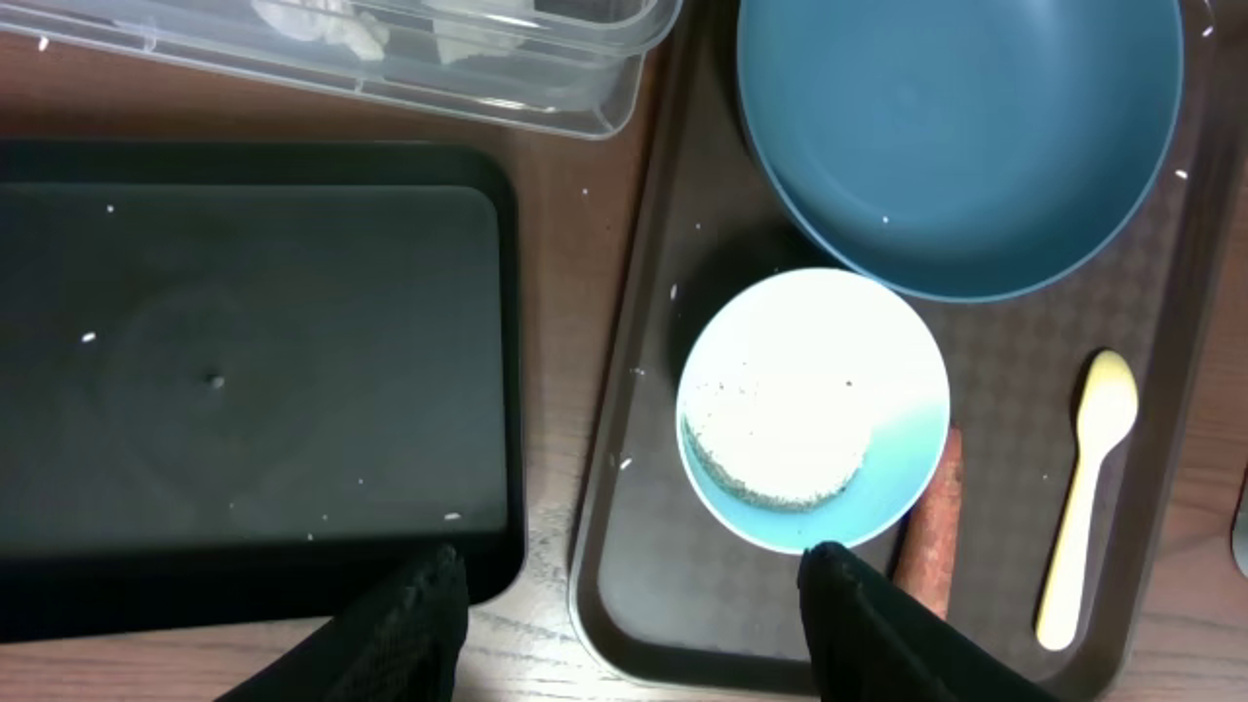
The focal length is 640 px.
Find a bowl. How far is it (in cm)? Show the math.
Location: (816, 324)
Edge pixels: (677, 411), (948, 411)
Apparent size = 948 − 677 = 271 px
Actual size ≈ 11.7 cm
Distance = focal length × actual size / apparent size = 640 × 11.7 / 271 = 27.6 cm
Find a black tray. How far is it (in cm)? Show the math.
Location: (262, 289)
Edge pixels: (262, 145), (262, 619)
Apparent size = 619 − 145 = 474 px
Actual size ≈ 20.6 cm
Distance = focal length × actual size / apparent size = 640 × 20.6 / 474 = 27.8 cm
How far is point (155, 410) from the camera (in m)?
0.271
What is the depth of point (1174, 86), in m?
0.270
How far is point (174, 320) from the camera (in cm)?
26.9
